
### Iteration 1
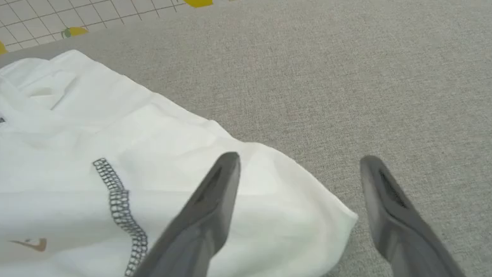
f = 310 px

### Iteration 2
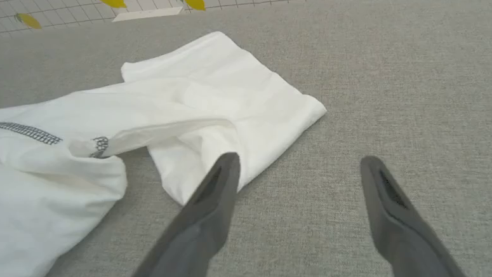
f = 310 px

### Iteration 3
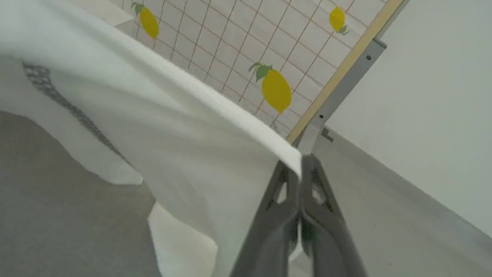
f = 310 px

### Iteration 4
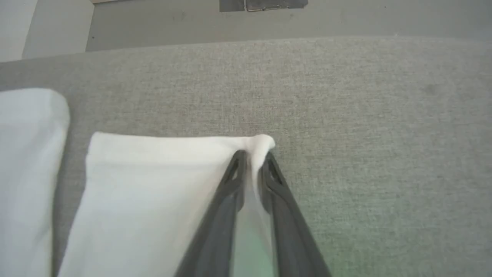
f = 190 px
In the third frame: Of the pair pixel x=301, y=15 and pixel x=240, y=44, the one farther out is pixel x=240, y=44.
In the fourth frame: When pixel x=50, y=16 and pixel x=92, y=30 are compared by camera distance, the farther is pixel x=92, y=30.
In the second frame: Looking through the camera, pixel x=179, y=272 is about 7 centimeters away.
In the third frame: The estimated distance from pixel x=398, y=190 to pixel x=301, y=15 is 66 centimeters.
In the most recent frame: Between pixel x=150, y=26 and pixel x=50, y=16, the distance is 23 centimeters.
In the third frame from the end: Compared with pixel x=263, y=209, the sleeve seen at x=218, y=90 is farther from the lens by 7 centimeters.
